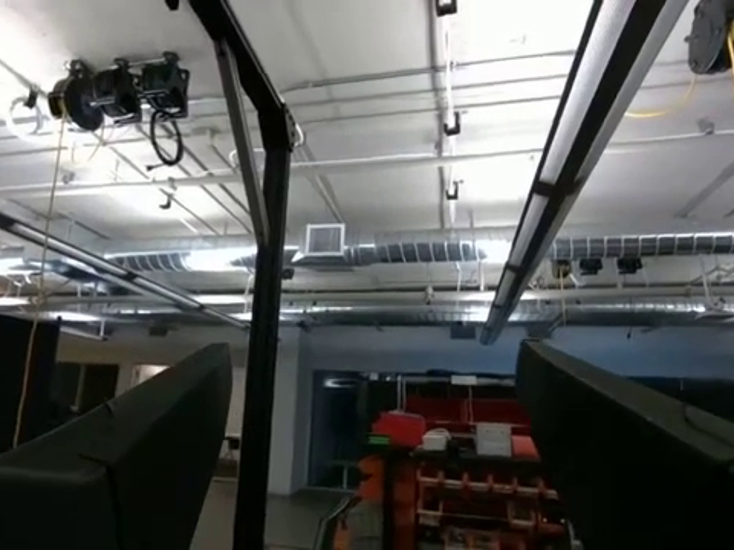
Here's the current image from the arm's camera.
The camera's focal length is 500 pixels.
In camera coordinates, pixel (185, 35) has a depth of 233 cm.
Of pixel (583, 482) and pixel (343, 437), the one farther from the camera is pixel (343, 437).
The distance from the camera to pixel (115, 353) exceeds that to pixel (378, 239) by 71 cm.
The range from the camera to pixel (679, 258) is 480 cm.
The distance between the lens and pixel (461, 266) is 494 cm.
